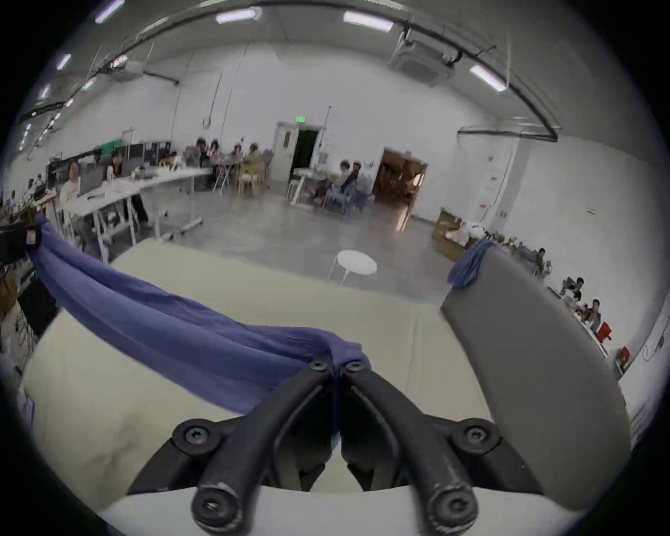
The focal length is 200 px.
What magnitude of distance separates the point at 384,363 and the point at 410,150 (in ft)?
22.256

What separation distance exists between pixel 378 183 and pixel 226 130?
5.617 meters

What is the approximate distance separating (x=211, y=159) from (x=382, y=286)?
171.74 inches

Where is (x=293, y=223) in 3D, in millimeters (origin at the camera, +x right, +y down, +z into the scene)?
(-683, -737, 3167)

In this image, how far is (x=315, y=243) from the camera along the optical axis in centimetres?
272.5

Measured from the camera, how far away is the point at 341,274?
220.5 centimetres

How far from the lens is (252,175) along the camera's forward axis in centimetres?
378.9

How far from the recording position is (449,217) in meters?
4.260

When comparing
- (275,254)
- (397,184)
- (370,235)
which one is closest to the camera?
(275,254)

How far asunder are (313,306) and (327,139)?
615.5 cm

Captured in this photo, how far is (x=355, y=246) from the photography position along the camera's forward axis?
9.948ft

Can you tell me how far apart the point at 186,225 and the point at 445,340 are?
2869mm

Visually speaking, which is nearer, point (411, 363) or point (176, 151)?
point (411, 363)

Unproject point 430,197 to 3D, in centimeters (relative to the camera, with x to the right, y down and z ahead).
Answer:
(338.5, -252.2, 626.1)

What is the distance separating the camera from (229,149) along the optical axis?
5.348m

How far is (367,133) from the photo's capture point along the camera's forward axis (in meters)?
5.269

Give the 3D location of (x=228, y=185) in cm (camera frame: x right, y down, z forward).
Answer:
(-277.8, -215.5, 440.5)

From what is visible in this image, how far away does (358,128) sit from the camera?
5191 millimetres

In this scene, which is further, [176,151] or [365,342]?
[176,151]

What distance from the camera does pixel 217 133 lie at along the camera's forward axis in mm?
4984

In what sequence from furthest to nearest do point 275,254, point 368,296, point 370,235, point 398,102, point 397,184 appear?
point 397,184, point 398,102, point 370,235, point 275,254, point 368,296

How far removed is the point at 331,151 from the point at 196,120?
16.977 ft

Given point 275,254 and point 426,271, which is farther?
point 426,271
